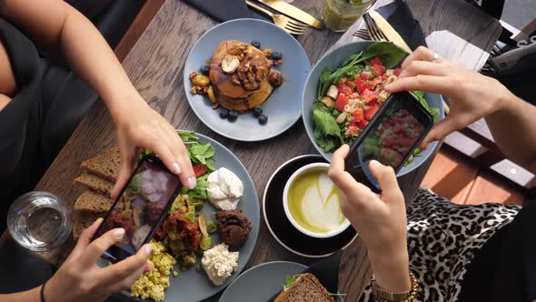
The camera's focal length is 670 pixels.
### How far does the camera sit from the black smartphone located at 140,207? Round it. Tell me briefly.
86 centimeters, roughly.

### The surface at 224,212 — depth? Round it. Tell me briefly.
Looks like 98 centimeters.

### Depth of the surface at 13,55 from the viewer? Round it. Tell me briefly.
I'd say 96 centimeters.

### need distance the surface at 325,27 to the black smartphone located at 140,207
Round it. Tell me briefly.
43 centimeters

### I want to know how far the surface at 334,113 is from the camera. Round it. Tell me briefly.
It's 101 centimeters away.

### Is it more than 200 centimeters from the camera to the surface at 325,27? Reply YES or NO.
NO

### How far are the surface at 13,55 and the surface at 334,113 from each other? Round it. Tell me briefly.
They're about 47 centimeters apart.

